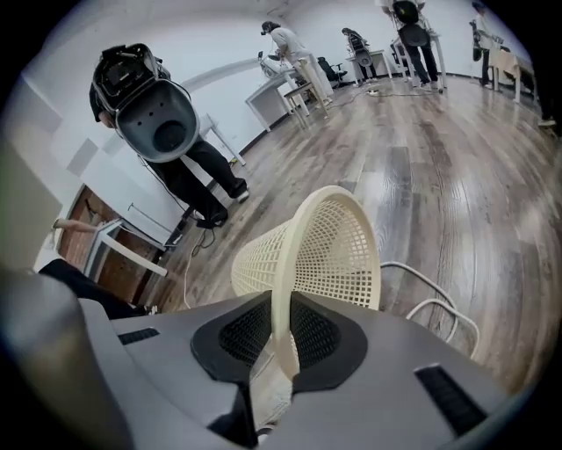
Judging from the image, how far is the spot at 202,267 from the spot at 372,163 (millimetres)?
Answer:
Around 1021 mm.
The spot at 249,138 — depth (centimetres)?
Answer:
Around 201.0 cm.
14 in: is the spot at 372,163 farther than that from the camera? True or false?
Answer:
True.
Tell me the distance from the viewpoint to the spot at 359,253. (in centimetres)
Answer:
Around 18.8 cm.
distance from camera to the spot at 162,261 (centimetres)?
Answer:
Around 129.6 cm.
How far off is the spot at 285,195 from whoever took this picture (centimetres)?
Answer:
Around 65.7 cm.
